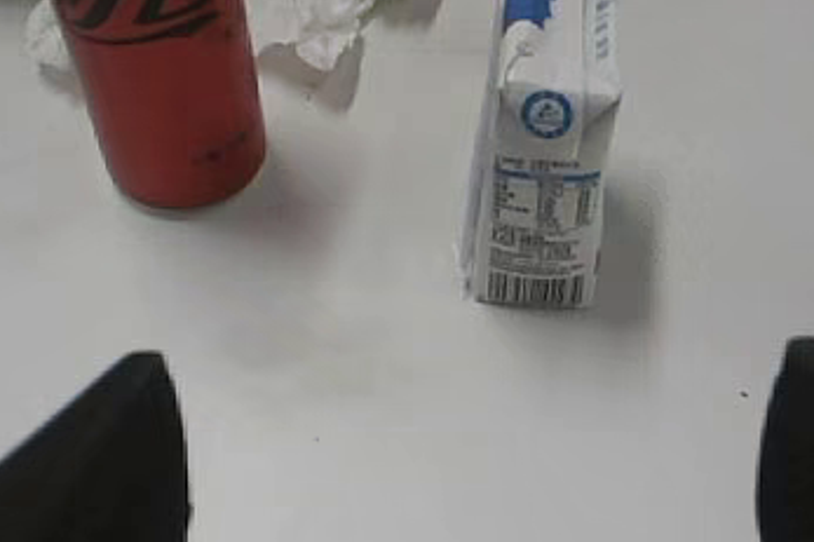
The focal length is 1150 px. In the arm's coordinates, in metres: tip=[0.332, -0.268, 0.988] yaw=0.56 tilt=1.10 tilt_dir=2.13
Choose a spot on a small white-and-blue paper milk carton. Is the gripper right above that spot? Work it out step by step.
Small white-and-blue paper milk carton: pixel (543, 125)
Spot straight below the gripper: below the picture
Offset right in the picture ≈ 0.020 m
Offset up in the picture ≈ 0.153 m
Picture right, in the arm's axes = (cos(yaw), sin(yaw)) = (cos(0.56), sin(0.56)) = (0.847, 0.531)
Picture up, in the arm's axes = (-sin(yaw), cos(yaw)) = (-0.531, 0.847)
Move = offset right × picture right + offset up × picture up = 0.020 × (0.847, 0.531) + 0.153 × (-0.531, 0.847) = (-0.064, 0.140) m
New position = tip + move = (0.332, -0.268) + (-0.064, 0.140) = (0.268, -0.128) m
Length of the move = √((-0.064)² + 0.140²) = 0.154 m
Lined up (within 0.02 m)? 0.154 ≥ 0.02, so no
